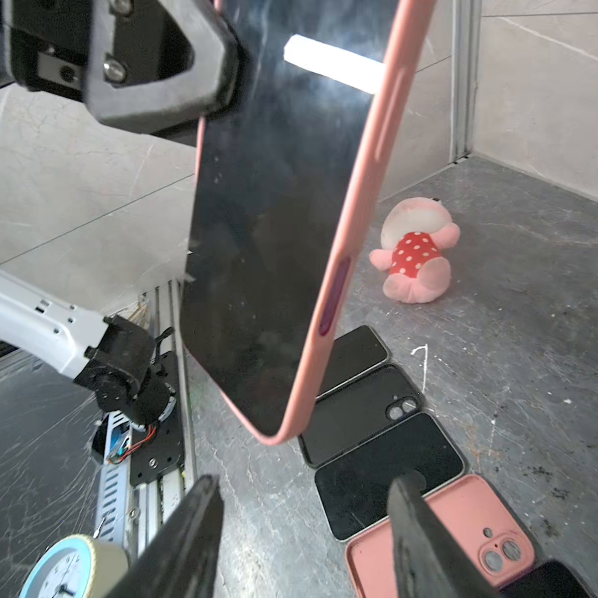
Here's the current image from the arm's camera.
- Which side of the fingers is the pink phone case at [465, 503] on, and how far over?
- right 14.8 cm
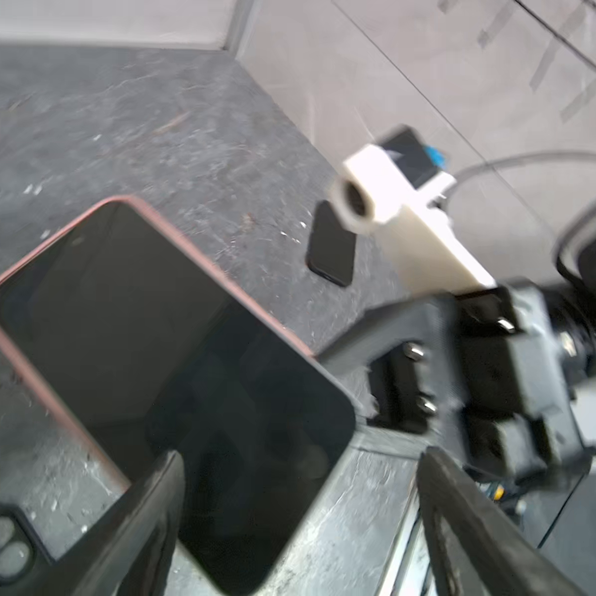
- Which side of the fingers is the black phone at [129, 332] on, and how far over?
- left 6.9 cm
